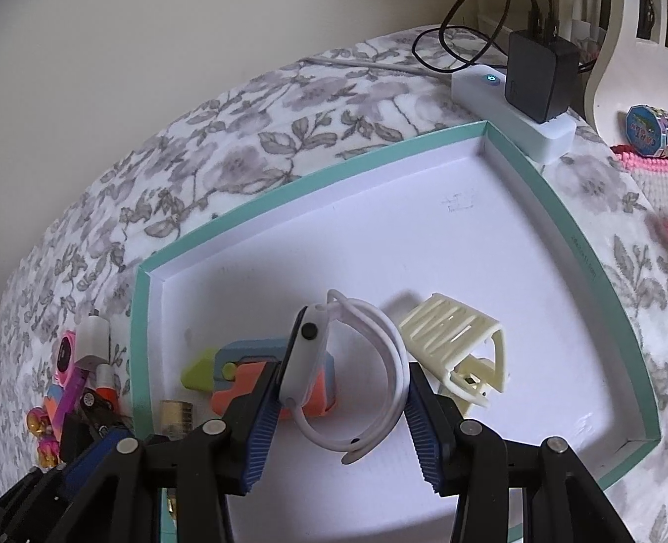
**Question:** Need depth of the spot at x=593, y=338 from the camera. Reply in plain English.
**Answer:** In this image, the depth of the spot at x=593, y=338 is roughly 0.124m.

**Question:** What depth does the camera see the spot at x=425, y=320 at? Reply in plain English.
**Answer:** The camera is separated from the spot at x=425, y=320 by 0.124m.

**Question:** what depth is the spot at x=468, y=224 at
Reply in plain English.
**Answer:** The camera is separated from the spot at x=468, y=224 by 0.179m.

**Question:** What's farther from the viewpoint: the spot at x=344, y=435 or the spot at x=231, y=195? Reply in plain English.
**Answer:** Measured from the camera, the farther of the spot at x=344, y=435 and the spot at x=231, y=195 is the spot at x=231, y=195.

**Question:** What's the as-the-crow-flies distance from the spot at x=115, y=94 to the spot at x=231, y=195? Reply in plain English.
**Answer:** The distance separating the spot at x=115, y=94 and the spot at x=231, y=195 is roughly 0.348m.

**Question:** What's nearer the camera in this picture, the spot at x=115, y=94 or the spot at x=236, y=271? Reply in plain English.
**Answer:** Depth-wise, of the spot at x=115, y=94 and the spot at x=236, y=271, the nearer is the spot at x=236, y=271.

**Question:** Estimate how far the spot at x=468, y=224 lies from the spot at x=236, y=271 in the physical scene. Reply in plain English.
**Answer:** Between the spot at x=236, y=271 and the spot at x=468, y=224, the distance is 0.162m.

